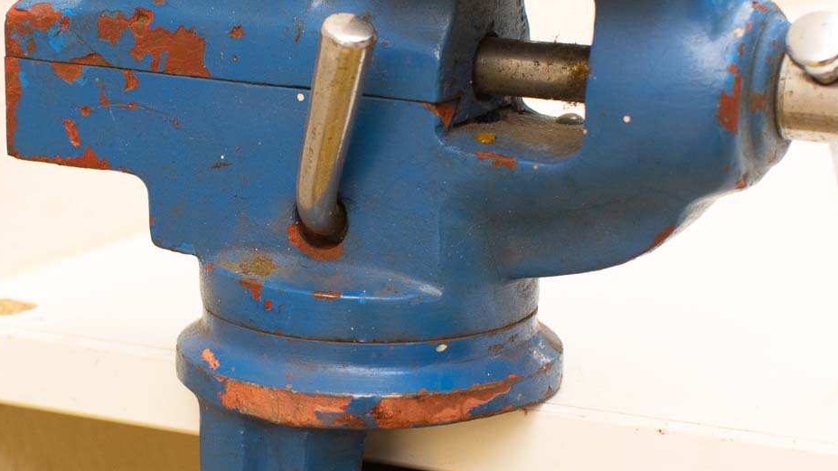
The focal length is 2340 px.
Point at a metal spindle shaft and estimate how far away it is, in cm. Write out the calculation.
Location: (531, 70)
Opposite edges: (473, 65), (589, 72)
Apparent size = sqrt((589 - 473)^2 + (72 - 65)^2) = 116 px
Physical size ≈ 2.4 cm
Depth = focal length * physical size / apparent size = 2340 * 2.4 / 116 = 48.4 cm
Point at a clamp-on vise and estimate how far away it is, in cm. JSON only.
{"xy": [403, 208], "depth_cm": 47.5}
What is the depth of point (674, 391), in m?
0.516
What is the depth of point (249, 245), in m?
0.492
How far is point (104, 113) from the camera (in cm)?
50.4
